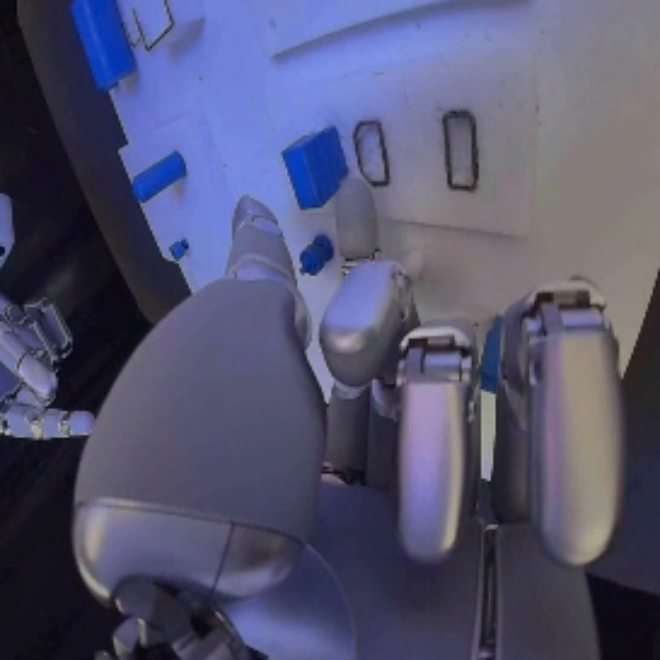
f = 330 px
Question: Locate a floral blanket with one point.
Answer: I don't see the floral blanket anywhere in the frame.

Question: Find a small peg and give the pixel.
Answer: (317, 255)

